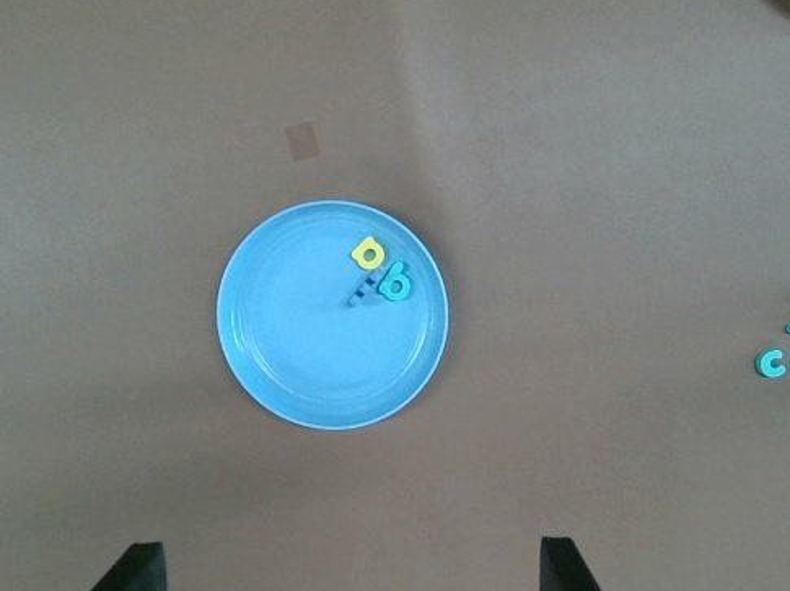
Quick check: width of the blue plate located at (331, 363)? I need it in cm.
Roughly 19.7 cm.
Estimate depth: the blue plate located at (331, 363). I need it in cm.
Depth: 56.4 cm.
